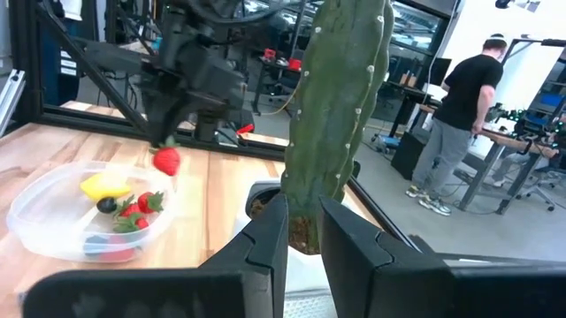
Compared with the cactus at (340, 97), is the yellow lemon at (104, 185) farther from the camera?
Yes

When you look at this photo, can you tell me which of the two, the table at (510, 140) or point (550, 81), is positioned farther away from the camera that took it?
Point (550, 81)

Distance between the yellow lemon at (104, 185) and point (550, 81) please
About 499.9 cm

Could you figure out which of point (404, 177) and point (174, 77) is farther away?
Point (404, 177)

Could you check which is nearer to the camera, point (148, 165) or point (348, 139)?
Point (348, 139)

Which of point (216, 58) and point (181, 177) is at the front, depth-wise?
Point (216, 58)

